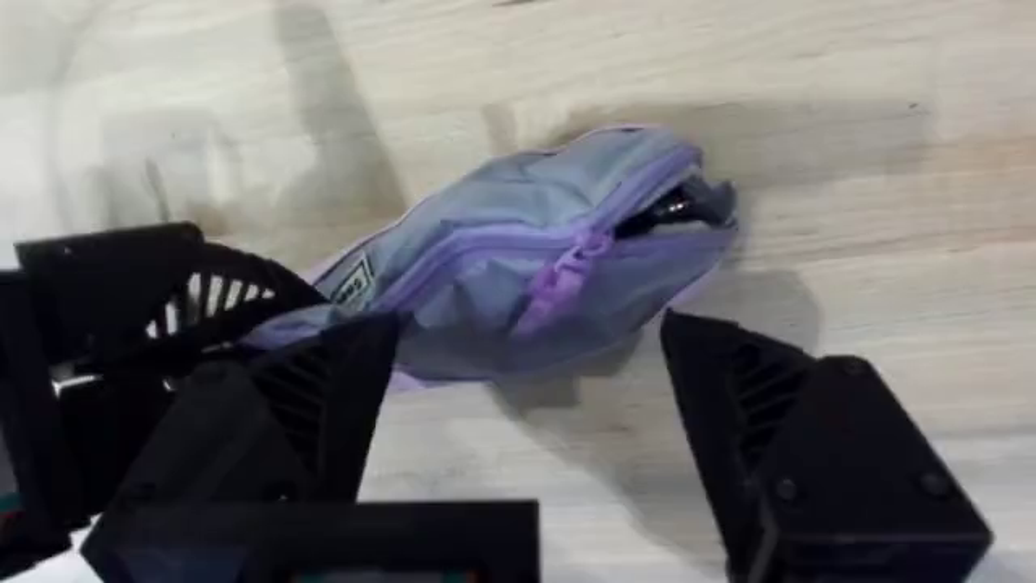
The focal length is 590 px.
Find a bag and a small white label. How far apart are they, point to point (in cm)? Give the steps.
Bag: pixel (526, 266), depth ~ 21.7 cm
Small white label: pixel (358, 282), depth ~ 25.3 cm
Offset in the image plane ~ 7.2 cm
Depth offset = 25.3 - 21.7 = 3.6 cm
Total distance = sqrt(offset in the image plane**2 + depth offset**2) = sqrt(7.2**2 + 3.6**2) = 8.0 cm
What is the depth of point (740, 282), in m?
0.280
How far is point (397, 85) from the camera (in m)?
0.293
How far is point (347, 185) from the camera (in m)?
0.304
